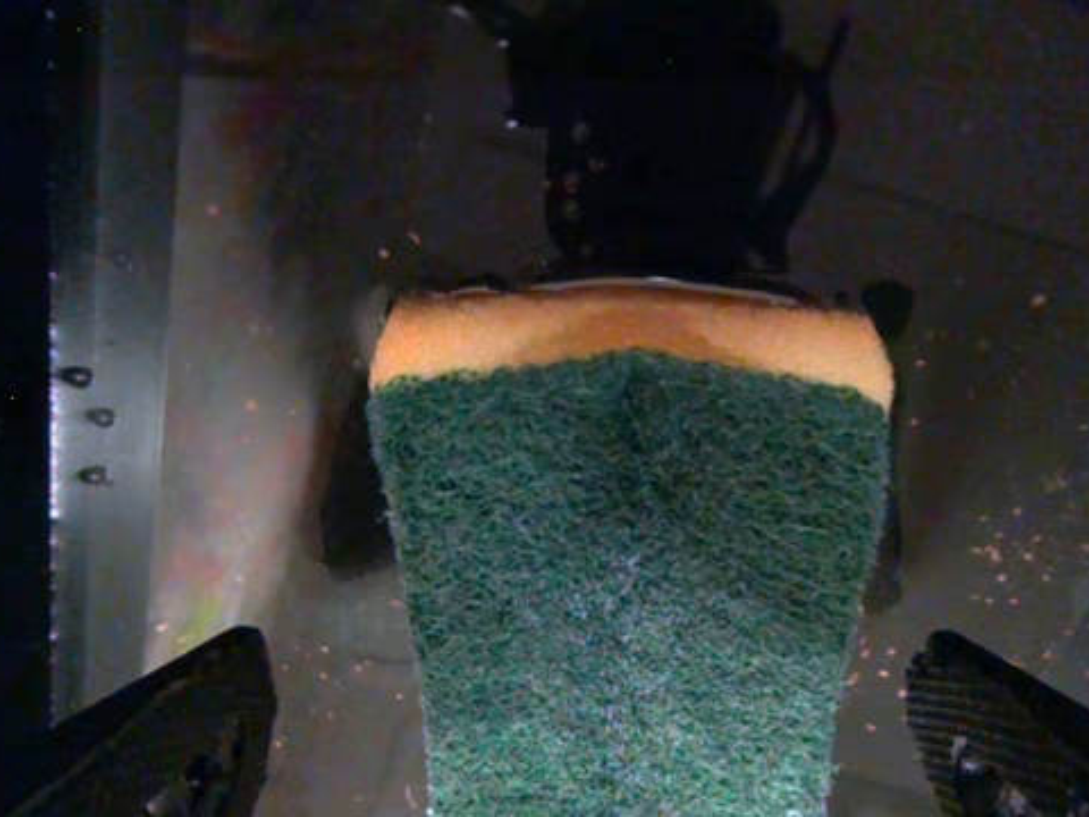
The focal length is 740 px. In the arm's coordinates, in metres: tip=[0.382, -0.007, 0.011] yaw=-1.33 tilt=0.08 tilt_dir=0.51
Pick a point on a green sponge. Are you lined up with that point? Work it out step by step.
Green sponge: at (634, 491)
Where the gripper would land: (593, 669)
Gap right in the picture ≈ 0.004 m
Gap up in the picture ≈ 0.031 m
Picture right, in the arm's axes = (cos(yaw), sin(yaw)) = (cos(-1.33), sin(-1.33)) = (0.238, -0.971)
Picture up, in the arm's axes = (-sin(yaw), cos(yaw)) = (0.971, 0.238)
Move = gap right × picture right + gap up × picture up = 0.004 × (0.238, -0.971) + 0.031 × (0.971, 0.238) = (0.031, 0.003) m
New position = tip + move = (0.382, -0.007) + (0.031, 0.003) = (0.413, -0.004) m
Length of the move = √(0.031² + 0.003²) = 0.031 m
Lined up (within 0.02 m)? 0.031 ≥ 0.02, so no
